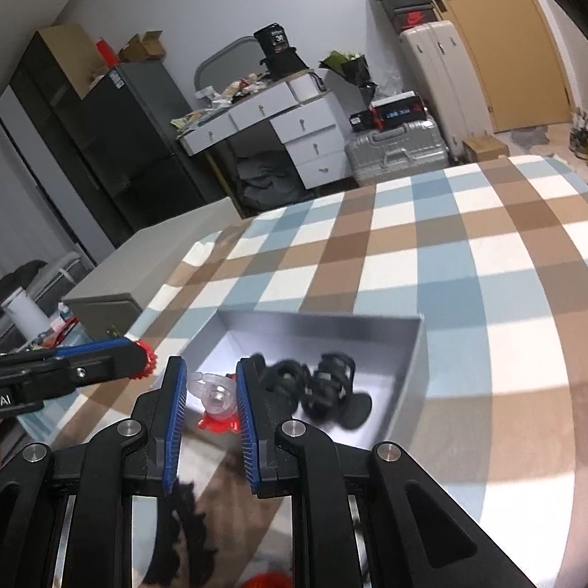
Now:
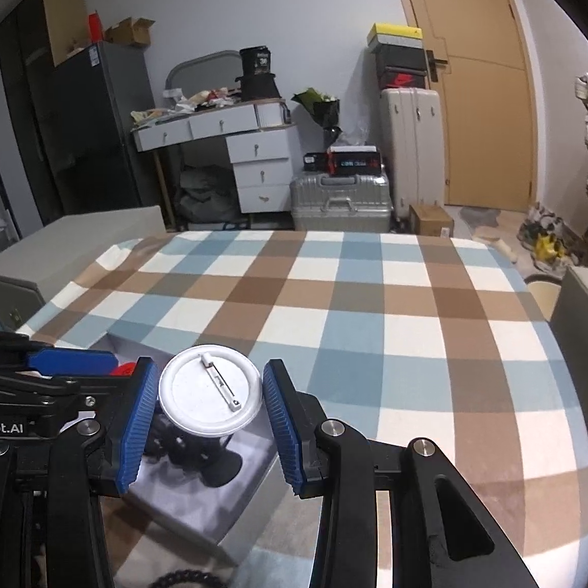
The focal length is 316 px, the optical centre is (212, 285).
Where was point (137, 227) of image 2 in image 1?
[213, 220]
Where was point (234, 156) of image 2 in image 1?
[283, 136]
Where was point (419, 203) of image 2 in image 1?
[470, 137]
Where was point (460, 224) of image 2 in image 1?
[514, 148]
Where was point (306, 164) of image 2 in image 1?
[354, 125]
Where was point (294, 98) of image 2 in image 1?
[321, 65]
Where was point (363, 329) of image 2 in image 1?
[453, 258]
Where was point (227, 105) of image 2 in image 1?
[261, 89]
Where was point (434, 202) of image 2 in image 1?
[484, 132]
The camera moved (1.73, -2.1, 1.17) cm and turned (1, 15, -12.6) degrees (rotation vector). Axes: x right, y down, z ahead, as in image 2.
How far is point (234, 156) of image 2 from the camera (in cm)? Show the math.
In image 1: (283, 136)
Lens distortion: too large to triangulate
Depth by eye ~ 163.5 cm
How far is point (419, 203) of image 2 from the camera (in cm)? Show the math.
In image 1: (470, 137)
Lens distortion: too large to triangulate
Depth by eye ~ 128.7 cm
